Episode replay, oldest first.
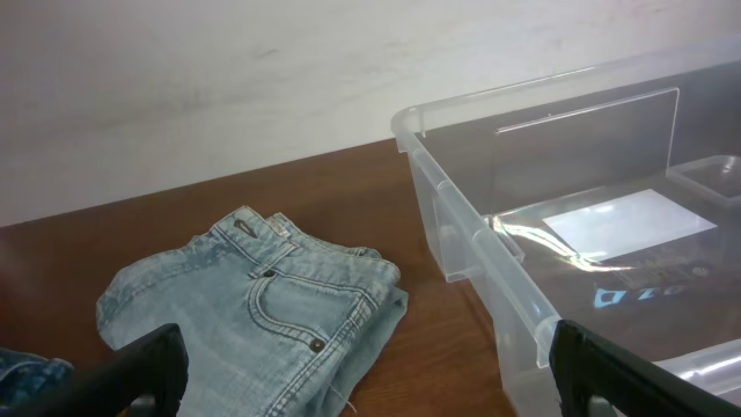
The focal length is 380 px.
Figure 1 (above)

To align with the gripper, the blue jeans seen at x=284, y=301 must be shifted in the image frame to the right.
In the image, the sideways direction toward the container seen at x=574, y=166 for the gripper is right.
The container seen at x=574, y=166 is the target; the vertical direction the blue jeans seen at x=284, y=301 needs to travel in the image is up.
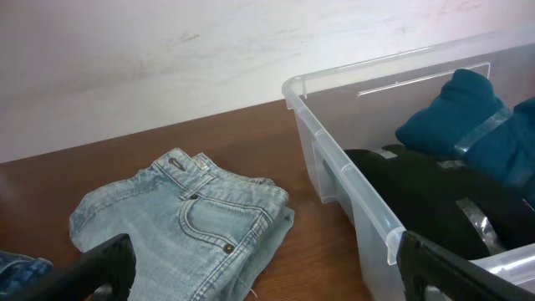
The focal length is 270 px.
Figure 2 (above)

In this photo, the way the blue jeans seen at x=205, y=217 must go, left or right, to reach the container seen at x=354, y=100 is right.
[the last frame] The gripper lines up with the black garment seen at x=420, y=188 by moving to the right.
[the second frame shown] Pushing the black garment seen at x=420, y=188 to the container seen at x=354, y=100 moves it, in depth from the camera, farther
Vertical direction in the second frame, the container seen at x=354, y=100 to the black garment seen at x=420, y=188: down.
